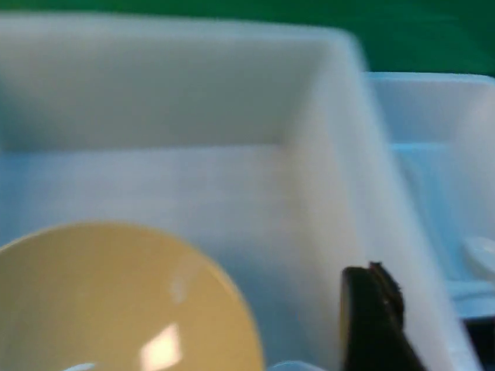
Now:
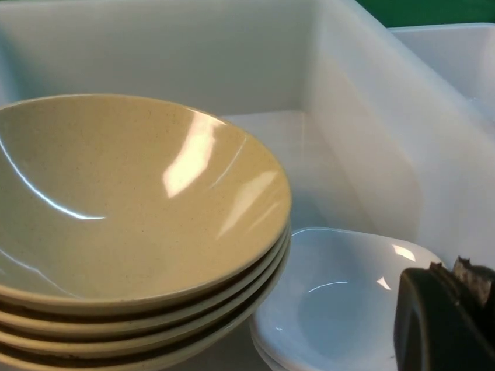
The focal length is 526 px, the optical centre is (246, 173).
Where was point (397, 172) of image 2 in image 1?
hidden
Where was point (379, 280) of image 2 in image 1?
out of view
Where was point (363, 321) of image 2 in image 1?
out of view
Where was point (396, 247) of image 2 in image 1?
out of view
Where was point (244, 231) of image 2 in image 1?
out of view
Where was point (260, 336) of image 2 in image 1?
out of view
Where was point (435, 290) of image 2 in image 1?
on the gripper
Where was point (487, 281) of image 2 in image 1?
on the gripper
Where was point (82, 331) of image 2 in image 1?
out of view
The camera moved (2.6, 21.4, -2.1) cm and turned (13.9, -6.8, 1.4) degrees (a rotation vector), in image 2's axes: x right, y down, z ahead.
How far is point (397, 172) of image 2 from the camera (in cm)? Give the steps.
Match in image 1: hidden, so can't triangulate
Depth: about 44.4 cm
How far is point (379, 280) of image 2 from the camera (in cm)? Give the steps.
Match in image 1: out of view, so can't triangulate
Depth: about 37.7 cm
